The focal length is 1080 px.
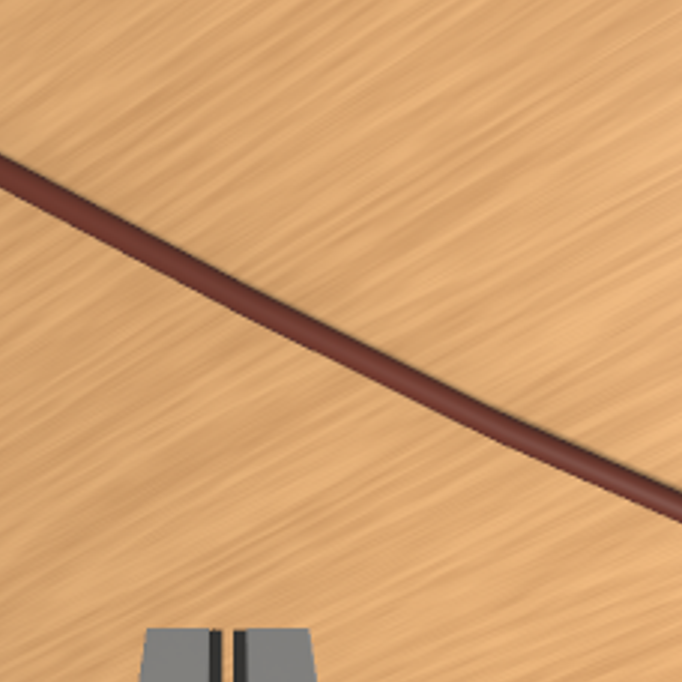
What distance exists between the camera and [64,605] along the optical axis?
0.221 m

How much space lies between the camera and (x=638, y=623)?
222mm

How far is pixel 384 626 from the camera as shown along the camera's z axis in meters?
0.223

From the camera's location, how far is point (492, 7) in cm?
16.8

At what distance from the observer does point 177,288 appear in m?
0.189

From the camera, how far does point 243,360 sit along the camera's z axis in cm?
19.6

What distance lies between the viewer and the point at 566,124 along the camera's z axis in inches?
6.96
